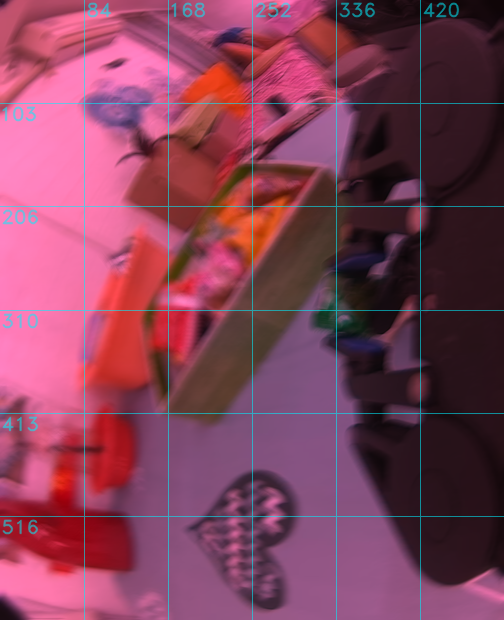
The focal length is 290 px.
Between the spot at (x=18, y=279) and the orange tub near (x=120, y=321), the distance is 0.375 m.
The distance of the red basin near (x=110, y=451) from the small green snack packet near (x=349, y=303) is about 0.446 m.
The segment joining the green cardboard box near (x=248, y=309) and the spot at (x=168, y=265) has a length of 0.349 m.
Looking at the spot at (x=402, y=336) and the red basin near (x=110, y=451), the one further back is the red basin near (x=110, y=451).
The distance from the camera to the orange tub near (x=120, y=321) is 0.410 m.
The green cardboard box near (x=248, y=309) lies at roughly 0.247 m from the camera.
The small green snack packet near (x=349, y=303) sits 0.139 m from the camera.
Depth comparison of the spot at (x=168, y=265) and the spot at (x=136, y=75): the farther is the spot at (x=136, y=75).
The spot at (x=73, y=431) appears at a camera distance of 0.439 m.
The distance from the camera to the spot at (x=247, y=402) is 0.278 m.
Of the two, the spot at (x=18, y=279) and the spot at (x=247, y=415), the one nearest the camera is the spot at (x=247, y=415).
